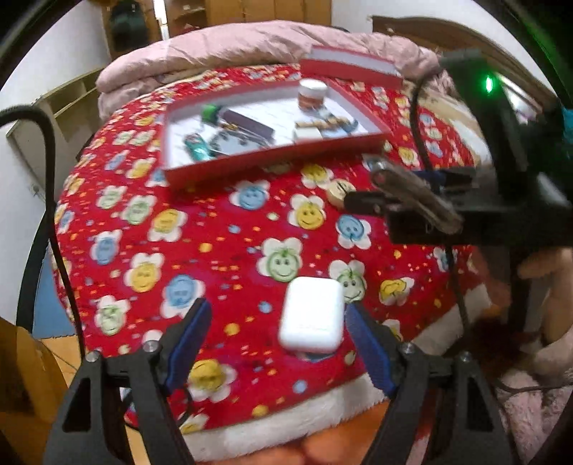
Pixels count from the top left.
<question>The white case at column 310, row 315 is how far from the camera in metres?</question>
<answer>around 0.140 m</answer>
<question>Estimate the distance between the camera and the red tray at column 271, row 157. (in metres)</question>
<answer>around 0.215 m</answer>
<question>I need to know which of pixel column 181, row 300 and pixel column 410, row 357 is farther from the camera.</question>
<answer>pixel column 181, row 300</answer>
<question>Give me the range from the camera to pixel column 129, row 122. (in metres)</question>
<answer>around 0.288 m</answer>
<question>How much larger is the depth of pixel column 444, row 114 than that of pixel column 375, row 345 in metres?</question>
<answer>around 0.334 m</answer>
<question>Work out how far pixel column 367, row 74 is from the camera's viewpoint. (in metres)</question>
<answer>around 0.400 m</answer>
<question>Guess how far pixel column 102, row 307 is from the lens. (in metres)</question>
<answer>around 0.147 m</answer>
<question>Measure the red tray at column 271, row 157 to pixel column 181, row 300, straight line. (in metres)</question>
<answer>around 0.163 m</answer>
